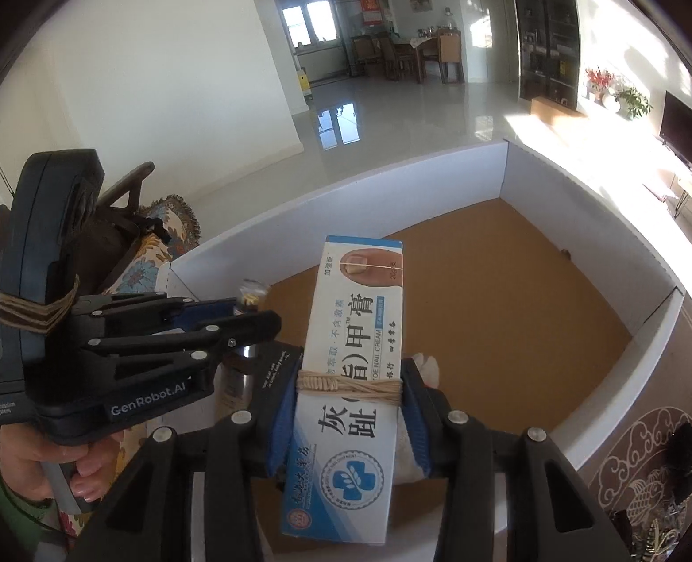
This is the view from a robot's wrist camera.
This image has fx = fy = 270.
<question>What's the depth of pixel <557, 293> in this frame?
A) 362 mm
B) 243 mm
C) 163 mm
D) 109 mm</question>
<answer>B</answer>
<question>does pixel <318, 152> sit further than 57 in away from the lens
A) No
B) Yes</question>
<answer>B</answer>
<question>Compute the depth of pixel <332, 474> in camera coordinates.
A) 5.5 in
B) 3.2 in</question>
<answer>B</answer>
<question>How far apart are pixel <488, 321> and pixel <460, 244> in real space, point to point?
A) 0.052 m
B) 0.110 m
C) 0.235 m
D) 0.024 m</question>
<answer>B</answer>
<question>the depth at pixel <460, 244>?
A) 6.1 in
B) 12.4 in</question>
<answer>B</answer>
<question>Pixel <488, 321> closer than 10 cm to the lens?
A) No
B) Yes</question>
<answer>A</answer>
